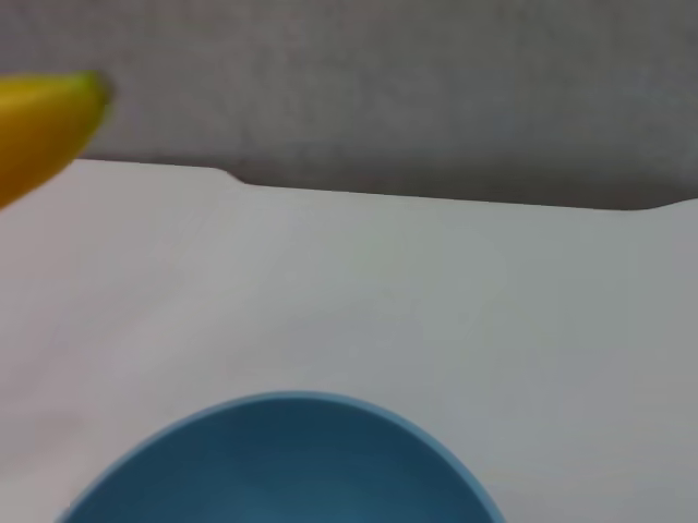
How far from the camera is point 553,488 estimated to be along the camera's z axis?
12.20 inches

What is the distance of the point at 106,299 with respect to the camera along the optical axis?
49.4cm

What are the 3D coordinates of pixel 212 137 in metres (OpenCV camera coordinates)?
(-0.139, -0.121, 0.638)

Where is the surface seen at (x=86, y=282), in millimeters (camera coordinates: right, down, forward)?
(-209, 15, 516)

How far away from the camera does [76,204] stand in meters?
0.632

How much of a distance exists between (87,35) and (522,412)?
20.24 inches

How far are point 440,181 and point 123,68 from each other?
315mm

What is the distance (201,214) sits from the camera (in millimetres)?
579

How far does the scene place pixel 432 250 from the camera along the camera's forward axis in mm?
483

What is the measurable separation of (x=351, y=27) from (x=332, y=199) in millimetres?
140

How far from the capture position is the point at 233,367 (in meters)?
0.411

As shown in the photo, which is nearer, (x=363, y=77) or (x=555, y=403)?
(x=555, y=403)

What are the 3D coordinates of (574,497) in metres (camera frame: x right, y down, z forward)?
(0.100, 0.107, 0.305)

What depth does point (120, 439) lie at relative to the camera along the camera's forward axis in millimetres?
376

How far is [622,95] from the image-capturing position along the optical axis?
470 mm

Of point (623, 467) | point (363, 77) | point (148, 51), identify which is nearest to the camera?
point (623, 467)

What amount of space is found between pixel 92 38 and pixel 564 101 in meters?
0.424

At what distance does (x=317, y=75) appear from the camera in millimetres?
549

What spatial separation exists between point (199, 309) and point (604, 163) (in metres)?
0.321

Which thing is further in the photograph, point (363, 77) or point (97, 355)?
point (363, 77)

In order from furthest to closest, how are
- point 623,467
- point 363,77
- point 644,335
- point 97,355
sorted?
point 363,77, point 97,355, point 644,335, point 623,467

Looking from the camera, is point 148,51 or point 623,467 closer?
point 623,467

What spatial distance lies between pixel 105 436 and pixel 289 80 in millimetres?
324
